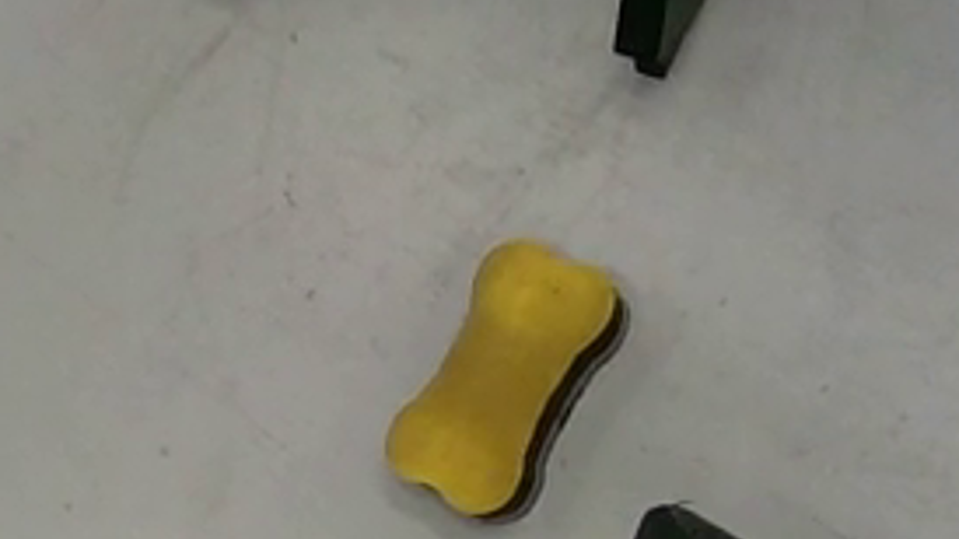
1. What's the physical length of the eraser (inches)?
2.8 in
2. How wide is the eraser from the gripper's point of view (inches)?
1.4 in
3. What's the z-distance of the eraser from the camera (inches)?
14.2 in
